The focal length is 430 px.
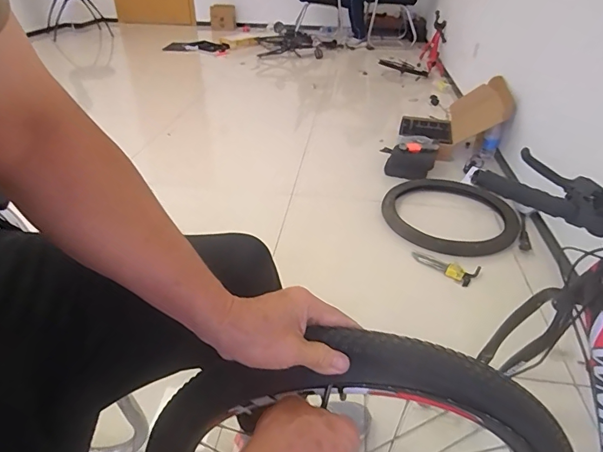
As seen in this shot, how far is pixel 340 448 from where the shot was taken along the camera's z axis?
0.364m

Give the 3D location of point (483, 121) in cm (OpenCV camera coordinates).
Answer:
(82.7, -47.2, 193.8)

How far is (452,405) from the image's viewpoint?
0.425m

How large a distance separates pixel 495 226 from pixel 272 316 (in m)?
1.377

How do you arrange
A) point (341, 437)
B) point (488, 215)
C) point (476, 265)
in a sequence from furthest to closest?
point (488, 215)
point (476, 265)
point (341, 437)

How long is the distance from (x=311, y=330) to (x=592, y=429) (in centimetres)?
86.7

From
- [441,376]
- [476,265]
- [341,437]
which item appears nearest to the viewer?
[341,437]

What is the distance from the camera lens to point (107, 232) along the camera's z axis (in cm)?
35.0

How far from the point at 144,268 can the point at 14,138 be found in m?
0.135

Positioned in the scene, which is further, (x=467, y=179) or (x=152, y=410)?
(x=467, y=179)

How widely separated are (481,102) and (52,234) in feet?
6.866

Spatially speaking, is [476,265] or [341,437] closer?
[341,437]

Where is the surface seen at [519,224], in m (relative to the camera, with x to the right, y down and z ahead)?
(0.780, -0.007, 1.528)

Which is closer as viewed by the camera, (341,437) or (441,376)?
(341,437)

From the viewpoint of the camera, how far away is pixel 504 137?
70.30 inches

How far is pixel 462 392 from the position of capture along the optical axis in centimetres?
41.2

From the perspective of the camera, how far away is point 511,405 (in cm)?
42.0

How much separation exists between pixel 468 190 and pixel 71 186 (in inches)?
64.00

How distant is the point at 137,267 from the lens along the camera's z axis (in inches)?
14.15

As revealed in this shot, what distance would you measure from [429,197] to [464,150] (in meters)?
0.556

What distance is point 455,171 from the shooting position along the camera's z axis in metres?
1.888

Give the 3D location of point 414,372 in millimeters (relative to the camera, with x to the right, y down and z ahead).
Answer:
(108, 140, 408)

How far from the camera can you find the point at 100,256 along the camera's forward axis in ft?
1.176
